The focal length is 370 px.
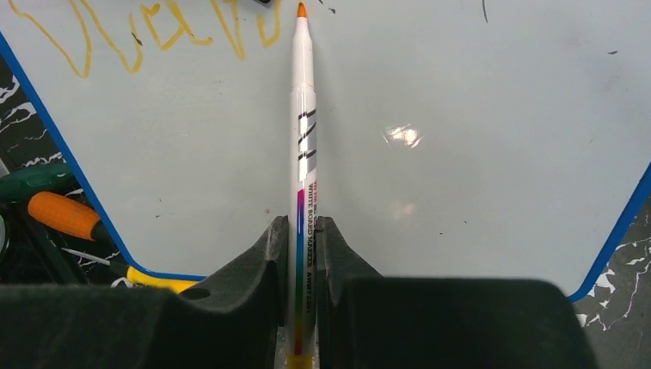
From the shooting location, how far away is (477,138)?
166 millimetres

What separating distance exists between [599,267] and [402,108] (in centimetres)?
14.9

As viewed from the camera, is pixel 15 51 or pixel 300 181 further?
pixel 15 51

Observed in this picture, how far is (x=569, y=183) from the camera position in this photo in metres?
0.174

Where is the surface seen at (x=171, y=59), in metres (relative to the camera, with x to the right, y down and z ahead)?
(-0.067, -0.055, 0.161)

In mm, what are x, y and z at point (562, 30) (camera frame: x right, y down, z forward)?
(86, -56, 135)

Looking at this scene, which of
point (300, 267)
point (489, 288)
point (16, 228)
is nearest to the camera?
point (489, 288)

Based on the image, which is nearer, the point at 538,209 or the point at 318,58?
the point at 318,58

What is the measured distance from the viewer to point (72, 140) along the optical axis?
0.197m

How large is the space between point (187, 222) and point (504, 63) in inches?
7.37

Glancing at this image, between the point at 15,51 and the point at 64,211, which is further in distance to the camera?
the point at 64,211

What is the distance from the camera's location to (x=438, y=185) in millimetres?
185

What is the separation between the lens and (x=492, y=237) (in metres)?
0.202

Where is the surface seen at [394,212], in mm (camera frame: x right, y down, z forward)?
(37, 15, 200)

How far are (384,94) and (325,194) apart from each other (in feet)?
0.210

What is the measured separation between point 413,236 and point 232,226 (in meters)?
0.106

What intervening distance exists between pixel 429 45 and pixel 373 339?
135mm

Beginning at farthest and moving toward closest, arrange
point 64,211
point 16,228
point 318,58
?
1. point 16,228
2. point 64,211
3. point 318,58

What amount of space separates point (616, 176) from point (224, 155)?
185 mm

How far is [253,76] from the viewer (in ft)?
0.529

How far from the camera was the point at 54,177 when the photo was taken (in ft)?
1.004

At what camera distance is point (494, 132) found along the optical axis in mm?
163

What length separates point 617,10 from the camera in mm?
129
